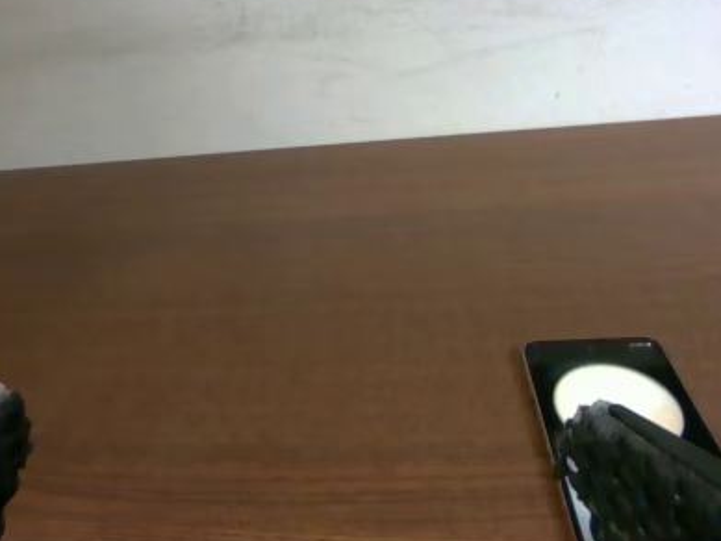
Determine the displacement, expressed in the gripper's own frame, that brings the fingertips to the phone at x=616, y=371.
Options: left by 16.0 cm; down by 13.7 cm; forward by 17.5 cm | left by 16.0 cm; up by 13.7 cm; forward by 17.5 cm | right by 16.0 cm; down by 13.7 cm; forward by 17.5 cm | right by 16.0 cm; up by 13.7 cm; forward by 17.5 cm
right by 16.0 cm; down by 13.7 cm; forward by 17.5 cm

